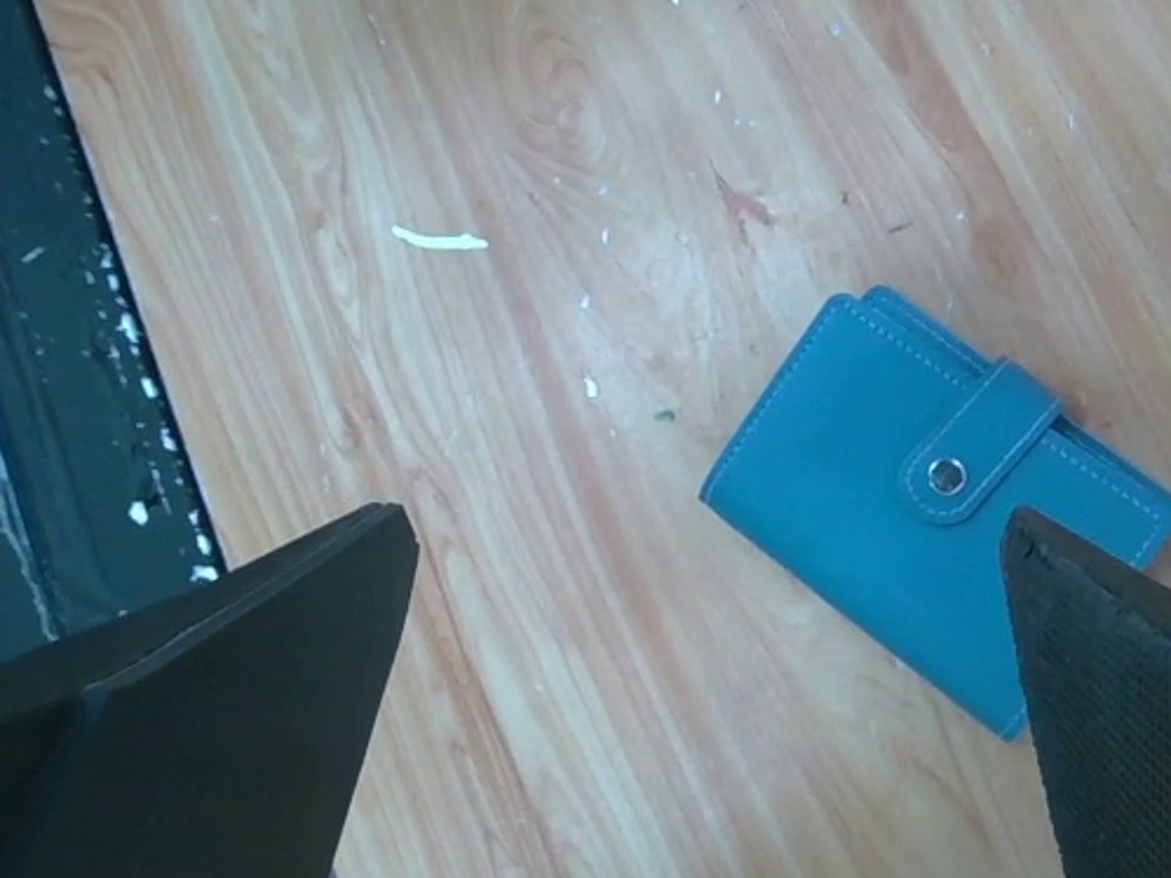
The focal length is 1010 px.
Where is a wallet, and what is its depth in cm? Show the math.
Position in the image: (906, 437)
Edge pixels: (847, 615), (1032, 378)
Size in the image = √((1032 − 847)² + (615 − 378)²) = 301 px
Actual size ≈ 7.8 cm
Distance from the camera = focal length × actual size ÷ size in the image = 1010 × 7.8 ÷ 301 = 26.2 cm
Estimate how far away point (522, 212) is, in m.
0.32
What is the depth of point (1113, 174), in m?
0.28
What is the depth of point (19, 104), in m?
0.37
